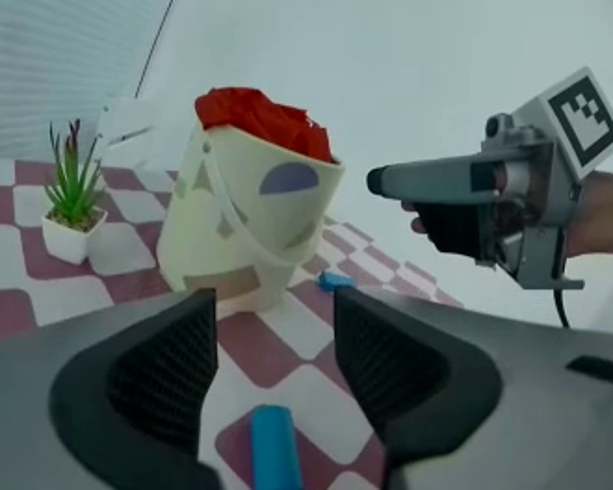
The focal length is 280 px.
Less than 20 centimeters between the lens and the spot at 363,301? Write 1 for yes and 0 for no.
1
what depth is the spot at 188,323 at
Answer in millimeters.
It's 83 millimeters away.
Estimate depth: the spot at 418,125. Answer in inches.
Depth: 31.9 inches.
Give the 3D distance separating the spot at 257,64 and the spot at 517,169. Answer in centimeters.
About 89.9 centimeters.
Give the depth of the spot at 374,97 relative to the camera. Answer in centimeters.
The camera is 79.3 centimeters from the spot at 374,97.
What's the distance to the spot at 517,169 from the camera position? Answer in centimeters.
I'd say 16.8 centimeters.
